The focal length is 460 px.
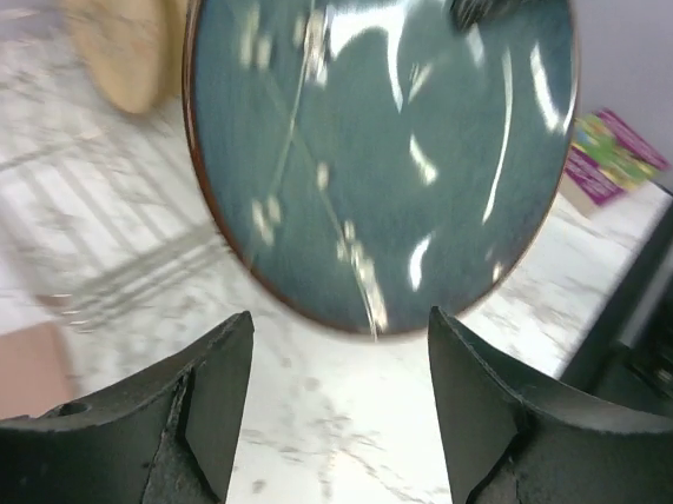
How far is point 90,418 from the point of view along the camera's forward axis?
6.8 centimetres

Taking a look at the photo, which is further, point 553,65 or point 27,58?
point 27,58

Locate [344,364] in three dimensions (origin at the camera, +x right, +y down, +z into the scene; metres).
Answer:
(0.008, 0.104, 0.423)

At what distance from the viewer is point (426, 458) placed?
392 millimetres

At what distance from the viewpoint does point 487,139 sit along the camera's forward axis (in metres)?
0.235

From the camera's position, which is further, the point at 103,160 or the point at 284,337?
the point at 103,160

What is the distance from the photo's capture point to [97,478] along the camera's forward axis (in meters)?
0.057

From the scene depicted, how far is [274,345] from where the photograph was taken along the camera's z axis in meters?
0.419

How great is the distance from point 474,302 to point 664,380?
0.376m

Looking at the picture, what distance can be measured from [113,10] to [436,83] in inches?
15.10

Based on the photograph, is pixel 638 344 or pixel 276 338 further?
pixel 638 344

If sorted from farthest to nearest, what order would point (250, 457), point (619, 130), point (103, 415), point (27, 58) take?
point (619, 130)
point (27, 58)
point (250, 457)
point (103, 415)

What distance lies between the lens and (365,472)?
1.232 feet

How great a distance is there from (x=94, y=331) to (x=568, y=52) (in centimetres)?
39.9

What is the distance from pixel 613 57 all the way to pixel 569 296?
419 millimetres

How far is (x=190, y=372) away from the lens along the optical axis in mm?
93

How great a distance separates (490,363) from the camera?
97 mm

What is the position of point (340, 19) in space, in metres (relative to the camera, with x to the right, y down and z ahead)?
(0.001, -0.094, 0.188)

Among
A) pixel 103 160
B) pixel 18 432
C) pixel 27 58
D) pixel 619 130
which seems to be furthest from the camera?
pixel 619 130

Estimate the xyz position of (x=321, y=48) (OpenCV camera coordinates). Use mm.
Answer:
(-6, -81, 185)

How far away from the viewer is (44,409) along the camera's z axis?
336mm

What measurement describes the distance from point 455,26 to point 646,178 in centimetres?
57.1

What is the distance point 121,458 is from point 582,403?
72 millimetres
